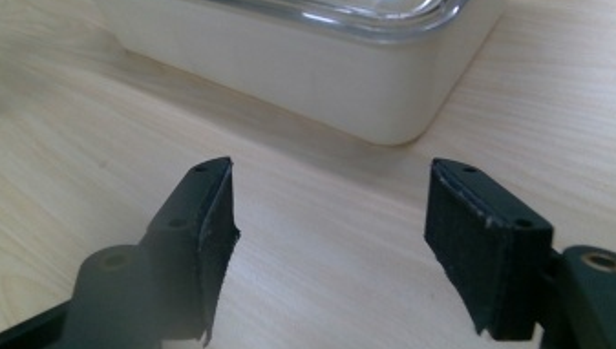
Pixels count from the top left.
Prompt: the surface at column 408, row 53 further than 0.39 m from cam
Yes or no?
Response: no

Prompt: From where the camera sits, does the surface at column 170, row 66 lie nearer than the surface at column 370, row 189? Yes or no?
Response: no

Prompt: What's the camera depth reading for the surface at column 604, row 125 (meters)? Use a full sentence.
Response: The surface at column 604, row 125 appears at a camera distance of 0.223 m.

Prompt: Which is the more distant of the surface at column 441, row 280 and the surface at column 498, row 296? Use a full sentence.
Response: Seen from the camera, of the surface at column 441, row 280 and the surface at column 498, row 296 the further one is the surface at column 441, row 280.

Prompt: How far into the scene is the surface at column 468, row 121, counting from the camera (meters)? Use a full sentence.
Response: The range from the camera to the surface at column 468, row 121 is 0.238 m.

